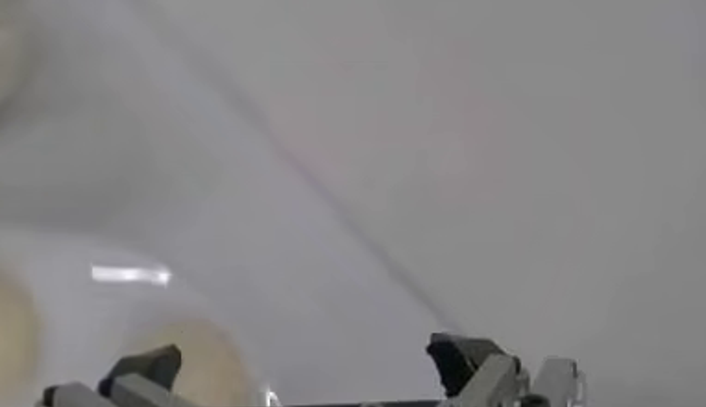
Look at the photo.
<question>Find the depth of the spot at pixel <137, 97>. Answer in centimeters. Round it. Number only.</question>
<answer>61</answer>
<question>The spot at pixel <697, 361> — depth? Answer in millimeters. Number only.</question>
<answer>531</answer>
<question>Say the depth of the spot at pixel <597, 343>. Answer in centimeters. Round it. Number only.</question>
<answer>57</answer>
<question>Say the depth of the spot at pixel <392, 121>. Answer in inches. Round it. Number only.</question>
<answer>24</answer>
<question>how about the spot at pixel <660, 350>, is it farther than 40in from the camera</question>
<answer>No</answer>
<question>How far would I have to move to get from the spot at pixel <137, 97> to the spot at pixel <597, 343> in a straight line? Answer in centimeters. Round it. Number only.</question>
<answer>50</answer>
